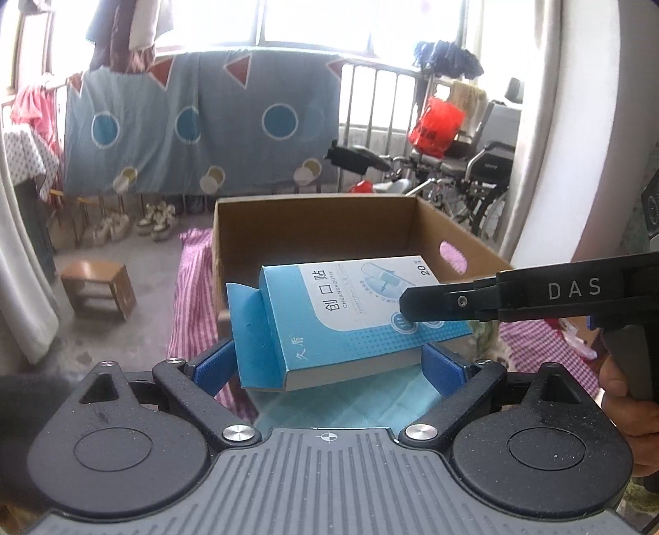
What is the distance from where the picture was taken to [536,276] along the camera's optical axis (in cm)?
9.3

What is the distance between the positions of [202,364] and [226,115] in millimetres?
1709

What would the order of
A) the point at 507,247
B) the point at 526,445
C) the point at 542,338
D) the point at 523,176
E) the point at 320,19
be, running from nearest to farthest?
the point at 526,445 < the point at 542,338 < the point at 523,176 < the point at 507,247 < the point at 320,19

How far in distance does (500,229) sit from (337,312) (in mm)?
1331

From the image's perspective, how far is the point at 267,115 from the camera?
153.4 cm

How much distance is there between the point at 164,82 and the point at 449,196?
5.188 feet

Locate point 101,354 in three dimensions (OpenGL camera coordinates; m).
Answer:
(-0.776, -0.276, -0.811)

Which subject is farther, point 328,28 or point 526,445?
point 328,28

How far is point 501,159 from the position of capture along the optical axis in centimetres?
117.9

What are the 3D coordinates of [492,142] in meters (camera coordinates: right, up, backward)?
(0.708, 0.570, -1.133)

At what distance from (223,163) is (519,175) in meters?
1.50

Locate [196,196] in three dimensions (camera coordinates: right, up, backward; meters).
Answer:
(-0.799, 0.452, -1.690)

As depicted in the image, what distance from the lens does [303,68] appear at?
1.44m

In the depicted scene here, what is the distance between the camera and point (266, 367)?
5.19 inches

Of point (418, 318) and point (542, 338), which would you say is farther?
point (542, 338)

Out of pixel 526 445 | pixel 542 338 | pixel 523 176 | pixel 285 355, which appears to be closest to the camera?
pixel 526 445

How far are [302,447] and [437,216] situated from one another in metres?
0.50

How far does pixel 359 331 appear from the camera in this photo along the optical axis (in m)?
0.14

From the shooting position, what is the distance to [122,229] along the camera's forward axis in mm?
1449

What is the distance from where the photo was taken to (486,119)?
4.875 ft

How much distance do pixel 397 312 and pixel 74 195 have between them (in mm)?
2060

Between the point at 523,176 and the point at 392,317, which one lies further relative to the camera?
the point at 523,176

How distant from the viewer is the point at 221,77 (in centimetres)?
134.3
